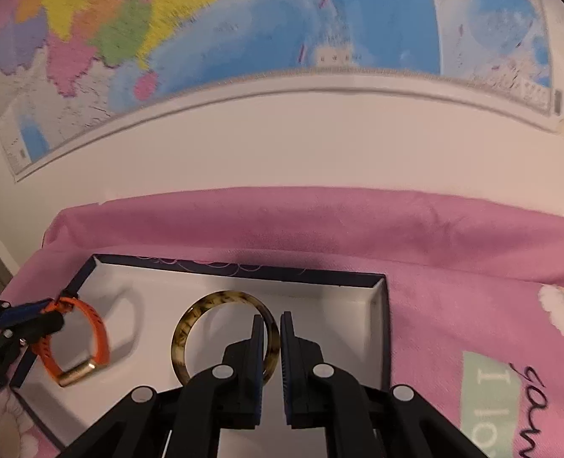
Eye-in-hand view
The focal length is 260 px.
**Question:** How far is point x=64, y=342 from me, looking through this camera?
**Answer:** About 6.9 inches.

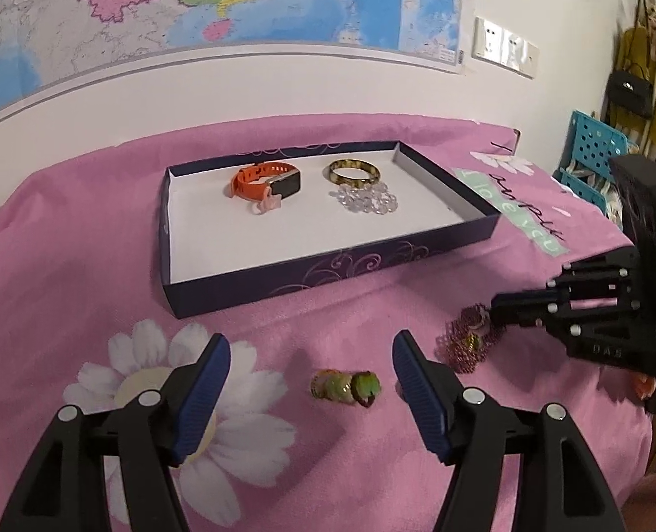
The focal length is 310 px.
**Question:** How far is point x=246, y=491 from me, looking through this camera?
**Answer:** About 4.4 inches.

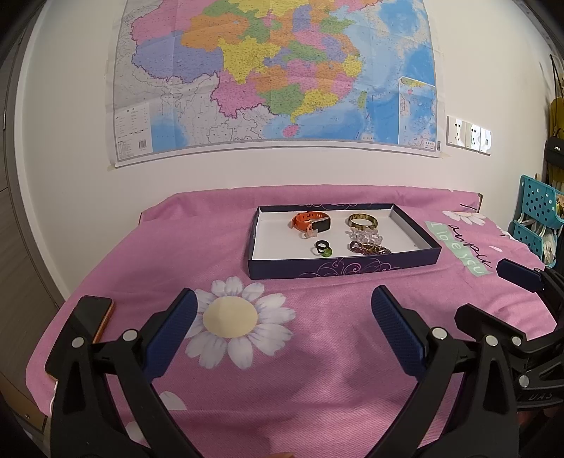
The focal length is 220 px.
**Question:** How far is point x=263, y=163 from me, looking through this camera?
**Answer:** About 19.6 inches.

